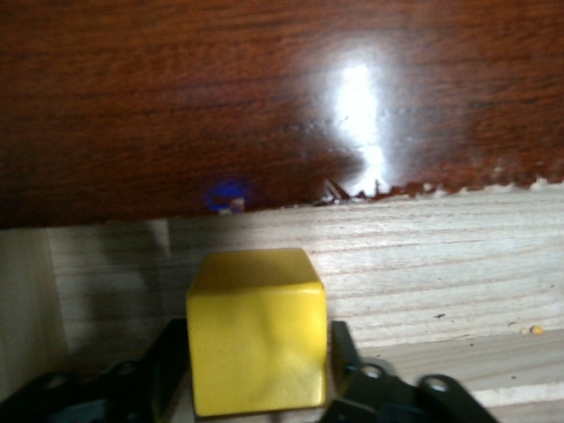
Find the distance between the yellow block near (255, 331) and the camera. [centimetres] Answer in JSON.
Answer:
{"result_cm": 12.4}
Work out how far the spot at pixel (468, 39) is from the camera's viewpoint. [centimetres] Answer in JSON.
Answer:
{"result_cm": 7.5}
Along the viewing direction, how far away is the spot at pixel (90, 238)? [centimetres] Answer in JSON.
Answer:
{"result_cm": 16.1}
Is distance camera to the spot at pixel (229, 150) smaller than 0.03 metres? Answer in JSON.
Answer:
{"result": false}
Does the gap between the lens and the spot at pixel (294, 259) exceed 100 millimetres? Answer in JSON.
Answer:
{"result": true}
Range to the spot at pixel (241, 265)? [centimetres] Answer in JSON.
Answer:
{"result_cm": 14.7}
